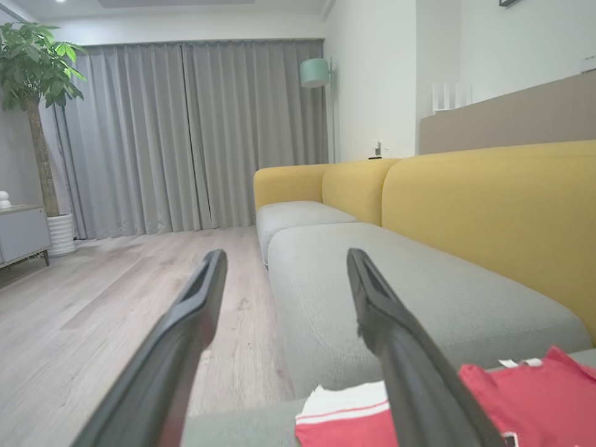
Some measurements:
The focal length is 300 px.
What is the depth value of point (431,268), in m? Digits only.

0.81

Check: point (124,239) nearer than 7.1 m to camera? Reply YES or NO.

YES

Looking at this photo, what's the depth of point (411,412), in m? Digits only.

0.06

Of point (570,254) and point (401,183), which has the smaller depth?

point (570,254)

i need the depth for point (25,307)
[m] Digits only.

1.54

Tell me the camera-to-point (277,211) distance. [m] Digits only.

2.16

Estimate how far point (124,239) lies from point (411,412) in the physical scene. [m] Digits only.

3.66

